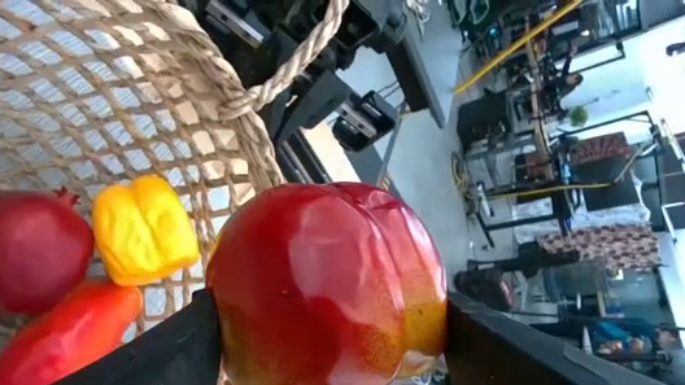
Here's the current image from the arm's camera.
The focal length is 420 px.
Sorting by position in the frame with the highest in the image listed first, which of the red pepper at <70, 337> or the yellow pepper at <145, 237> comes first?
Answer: the yellow pepper
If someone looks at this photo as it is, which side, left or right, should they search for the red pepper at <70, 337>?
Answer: left
